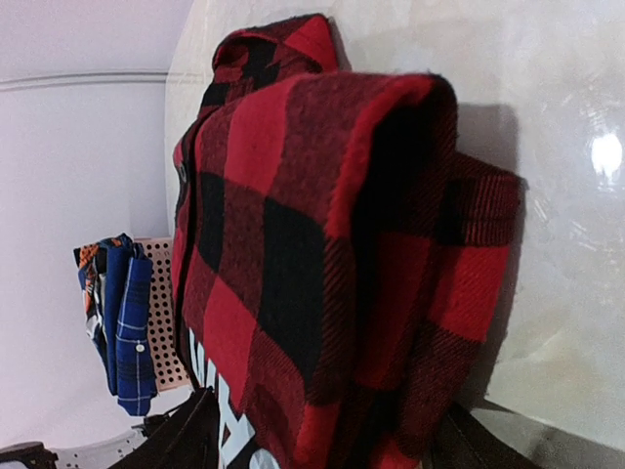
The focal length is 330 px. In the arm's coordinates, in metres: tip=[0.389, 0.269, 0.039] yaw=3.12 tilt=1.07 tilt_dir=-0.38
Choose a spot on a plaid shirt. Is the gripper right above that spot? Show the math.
Plaid shirt: at (361, 313)
Going straight down, the gripper lands at: (396, 374)
Error right in the image ≈ 0.025 m (measured in the arm's xy plane; from this camera angle, the point appears left of the landing spot)
Error up in the image ≈ 0.040 m
Image right, in the arm's axes = (cos(yaw), sin(yaw)) = (cos(3.12), sin(3.12)) = (-1.000, 0.022)
Image up, in the arm's axes = (-sin(yaw), cos(yaw)) = (-0.022, -1.000)
Move = error right * image right + error up * image up = 0.025 * (-1.000, 0.022) + 0.040 * (-0.022, -1.000) = (-0.026, -0.039) m
New position = tip + move = (0.389, 0.269) + (-0.026, -0.039) = (0.363, 0.230) m
Length of the move = sqrt((-0.026)^2 + (-0.039)^2) = 0.047 m
Lined up (within 0.02 m)? 0.047 >= 0.02, so no
